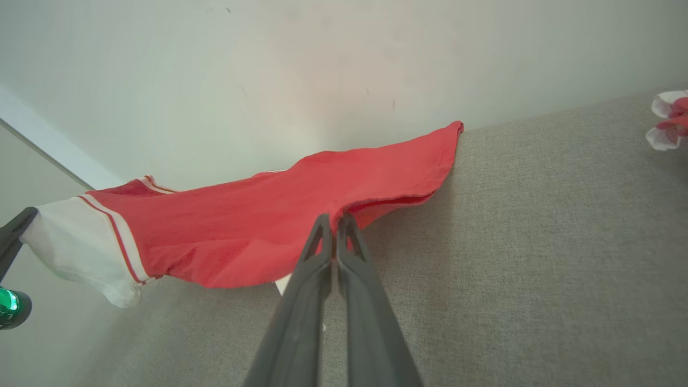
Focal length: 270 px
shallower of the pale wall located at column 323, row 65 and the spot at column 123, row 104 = the pale wall located at column 323, row 65
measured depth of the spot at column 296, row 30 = 42.4 centimeters
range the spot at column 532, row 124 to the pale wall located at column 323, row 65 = 33.5 centimeters
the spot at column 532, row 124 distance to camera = 26.8 centimeters
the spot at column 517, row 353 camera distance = 13.6 centimeters
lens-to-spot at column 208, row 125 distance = 63.1 centimeters
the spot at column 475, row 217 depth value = 20.9 centimeters
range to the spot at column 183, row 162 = 75.9 centimeters
